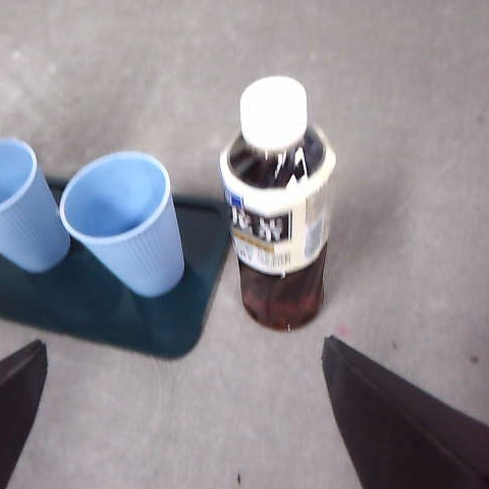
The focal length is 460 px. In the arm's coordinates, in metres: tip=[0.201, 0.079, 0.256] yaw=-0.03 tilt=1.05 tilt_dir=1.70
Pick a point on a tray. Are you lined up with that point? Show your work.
Tray: pixel (77, 300)
Where the gripper would land if lowered vertically: below the picture
Offset right in the picture ≈ -0.157 m
Offset up in the picture ≈ 0.160 m
Picture right, in the arm's axes = (cos(yaw), sin(yaw)) = (cos(-0.03), sin(-0.03)) = (1.000, -0.030)
Picture up, in the arm's axes = (-sin(yaw), cos(yaw)) = (0.030, 1.000)
Move = offset right * picture right + offset up * picture up = -0.157 * (1.000, -0.030) + 0.160 * (0.030, 1.000) = (-0.152, 0.165) m
Target = tip + move = (0.201, 0.079) + (-0.152, 0.165) = (0.049, 0.244) m
Length of the move = sqrt((-0.152)^2 + 0.165^2) = 0.224 m
Lined up (within 0.02 m)? 0.224 >= 0.02, so no
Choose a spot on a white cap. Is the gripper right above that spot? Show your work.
White cap: pixel (274, 101)
Where the gripper would land if lowered vertically: below the picture
Offset right in the picture ≈ 0.035 m
Offset up in the picture ≈ 0.131 m
Picture right, in the arm's axes = (cos(yaw), sin(yaw)) = (cos(-0.03), sin(-0.03)) = (1.000, -0.030)
Picture up, in the arm's axes = (-sin(yaw), cos(yaw)) = (0.030, 1.000)
Move = offset right * picture right + offset up * picture up = 0.035 * (1.000, -0.030) + 0.131 * (0.030, 1.000) = (0.039, 0.130) m
Target = tip + move = (0.201, 0.079) + (0.039, 0.130) = (0.240, 0.209) m
Length of the move = sqrt(0.039^2 + 0.130^2) = 0.136 m
Lined up (within 0.02 m)? 0.136 >= 0.02, so no
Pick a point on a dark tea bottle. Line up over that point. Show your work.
Dark tea bottle: pixel (276, 167)
Where the gripper would land if lowered vertically: below the picture
Offset right in the picture ≈ 0.032 m
Offset up in the picture ≈ 0.115 m
Picture right, in the arm's axes = (cos(yaw), sin(yaw)) = (cos(-0.03), sin(-0.03)) = (1.000, -0.030)
Picture up, in the arm's axes = (-sin(yaw), cos(yaw)) = (0.030, 1.000)
Move = offset right * picture right + offset up * picture up = 0.032 * (1.000, -0.030) + 0.115 * (0.030, 1.000) = (0.035, 0.114) m
Target = tip + move = (0.201, 0.079) + (0.035, 0.114) = (0.236, 0.193) m
Length of the move = sqrt(0.035^2 + 0.114^2) = 0.119 m
Lined up before moving (within 0.02 m)? 0.119 >= 0.02, so no
